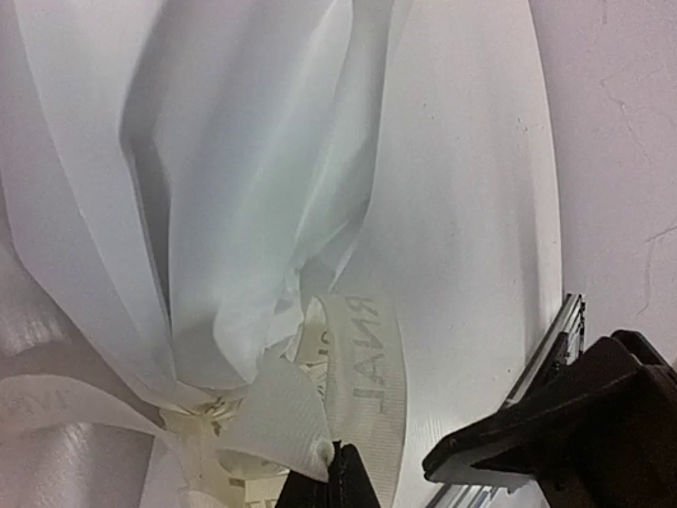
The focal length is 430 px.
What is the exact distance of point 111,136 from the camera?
13.4 centimetres

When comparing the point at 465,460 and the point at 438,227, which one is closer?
the point at 465,460

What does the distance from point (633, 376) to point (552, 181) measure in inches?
19.87

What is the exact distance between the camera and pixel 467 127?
13.62 inches

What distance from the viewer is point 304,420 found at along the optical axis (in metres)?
0.091

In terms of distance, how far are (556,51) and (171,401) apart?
2.171 feet

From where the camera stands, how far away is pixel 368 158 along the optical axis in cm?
24.5

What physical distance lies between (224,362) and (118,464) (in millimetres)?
62

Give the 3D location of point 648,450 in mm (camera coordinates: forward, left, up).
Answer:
(111, -105, -67)

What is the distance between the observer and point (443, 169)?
31.4cm

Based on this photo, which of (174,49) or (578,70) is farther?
(578,70)

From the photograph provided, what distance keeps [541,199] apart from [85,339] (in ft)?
1.720

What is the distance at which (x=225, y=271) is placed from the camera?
6.30 inches

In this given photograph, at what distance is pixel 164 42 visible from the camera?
0.143 m

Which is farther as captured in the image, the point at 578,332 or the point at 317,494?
the point at 578,332

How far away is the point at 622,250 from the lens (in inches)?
22.57

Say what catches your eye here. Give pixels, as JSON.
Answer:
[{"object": "ribbon", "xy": [362, 374]}]

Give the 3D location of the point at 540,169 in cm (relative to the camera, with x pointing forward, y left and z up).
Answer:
(50.8, -25.9, 10.6)
